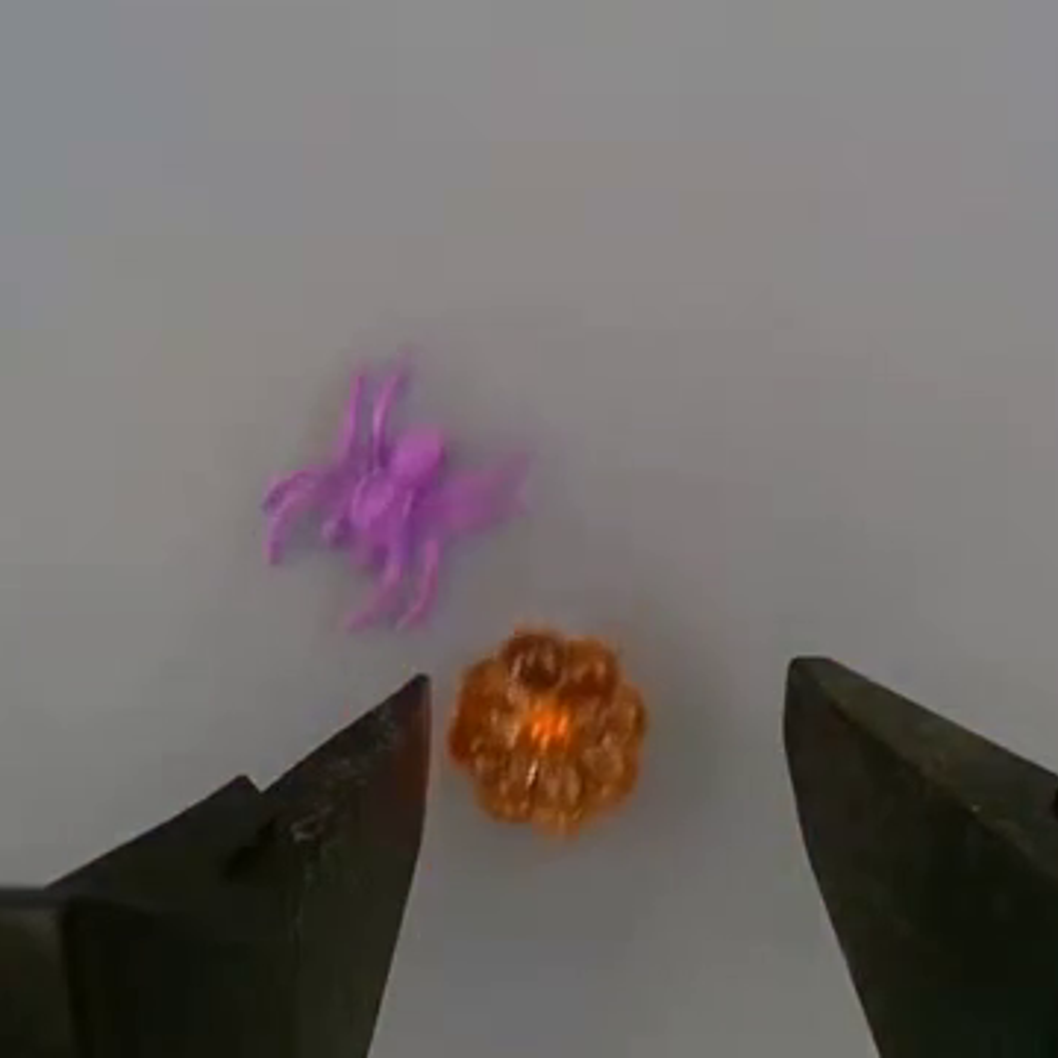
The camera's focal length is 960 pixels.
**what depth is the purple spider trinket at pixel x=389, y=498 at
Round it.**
12 centimetres

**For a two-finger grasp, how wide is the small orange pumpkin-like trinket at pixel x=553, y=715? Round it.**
2 centimetres

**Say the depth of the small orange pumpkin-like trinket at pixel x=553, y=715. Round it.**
11 centimetres

